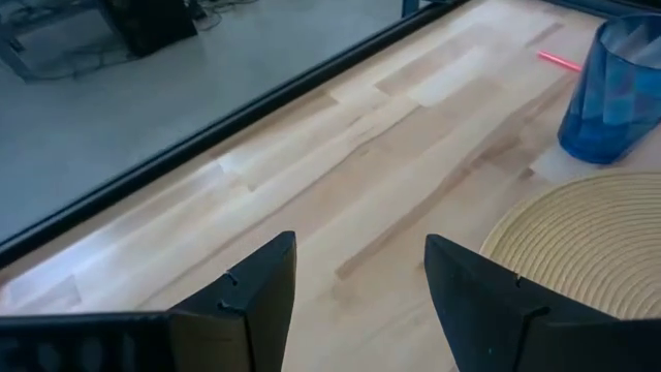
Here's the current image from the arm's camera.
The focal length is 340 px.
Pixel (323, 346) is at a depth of 10 inches.
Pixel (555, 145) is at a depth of 14 inches.
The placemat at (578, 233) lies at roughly 12 inches from the camera.
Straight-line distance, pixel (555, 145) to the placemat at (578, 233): 4 inches.
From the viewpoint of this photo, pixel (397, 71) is 18 inches away.
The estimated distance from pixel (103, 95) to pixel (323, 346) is 96 inches.
